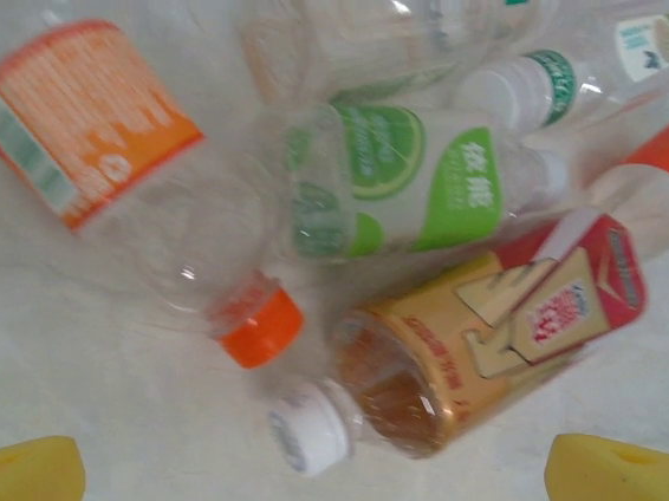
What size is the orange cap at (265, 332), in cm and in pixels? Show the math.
True size ~ 2.8 cm
Edges: (235, 358), (297, 306)
Size in the image = sqrt((297 - 235)**2 + (358 - 306)**2) = 81 px
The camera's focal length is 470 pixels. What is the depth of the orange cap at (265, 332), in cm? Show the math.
Depth = focal length * true size / size in the image = 470 * 2.8 / 81 = 16.2 cm
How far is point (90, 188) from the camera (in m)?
0.124
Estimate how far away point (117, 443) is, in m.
0.171
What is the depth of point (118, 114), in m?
0.124
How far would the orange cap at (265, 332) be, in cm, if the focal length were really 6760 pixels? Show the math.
Depth = focal length * true size / size in the image = 6760 * 2.8 / 81 = 233.7 cm
